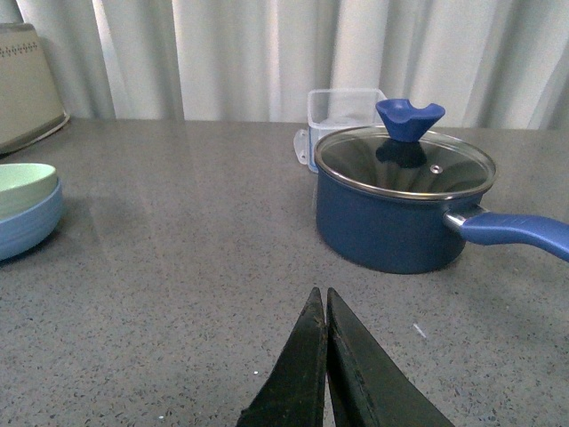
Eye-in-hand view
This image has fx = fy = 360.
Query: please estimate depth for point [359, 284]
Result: Roughly 32.5 centimeters.
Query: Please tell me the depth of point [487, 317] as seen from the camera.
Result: Roughly 29.2 centimeters.
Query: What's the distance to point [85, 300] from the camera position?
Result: Roughly 30.8 centimeters.
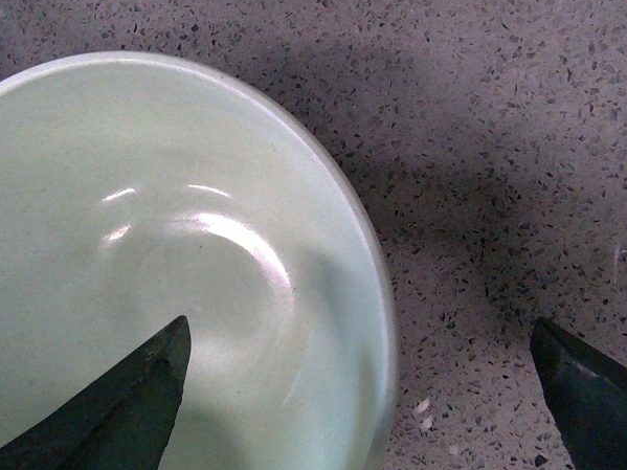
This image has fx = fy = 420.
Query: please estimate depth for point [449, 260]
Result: Roughly 13.6 centimeters.
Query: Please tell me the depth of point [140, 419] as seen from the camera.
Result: Roughly 7.8 centimeters.
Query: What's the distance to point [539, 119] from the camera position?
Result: Roughly 13.2 centimeters.
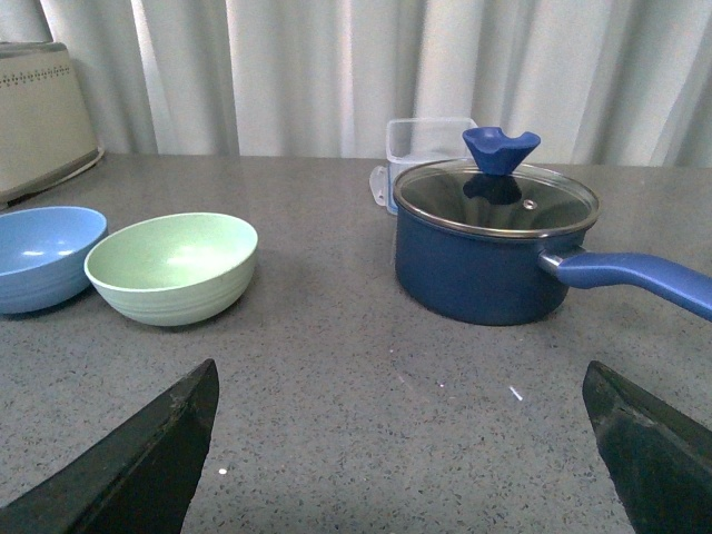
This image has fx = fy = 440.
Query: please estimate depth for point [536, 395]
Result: Roughly 30.1 centimeters.
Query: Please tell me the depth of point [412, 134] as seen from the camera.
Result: Roughly 73.1 centimeters.
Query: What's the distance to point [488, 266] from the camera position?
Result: Roughly 33.3 centimeters.
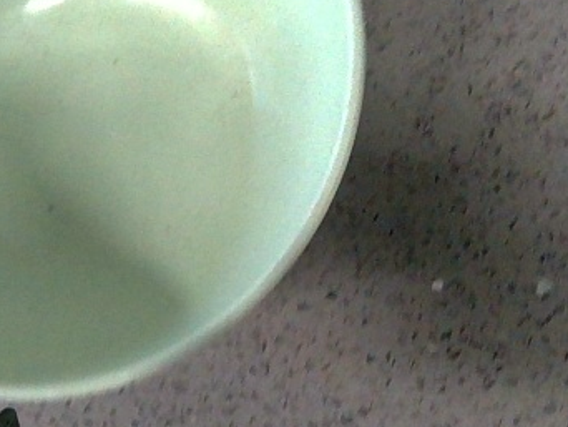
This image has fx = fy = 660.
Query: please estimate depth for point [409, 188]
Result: Roughly 18.2 centimeters.
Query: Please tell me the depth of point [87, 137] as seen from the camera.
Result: Roughly 19.1 centimeters.
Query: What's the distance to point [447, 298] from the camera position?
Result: Roughly 17.7 centimeters.
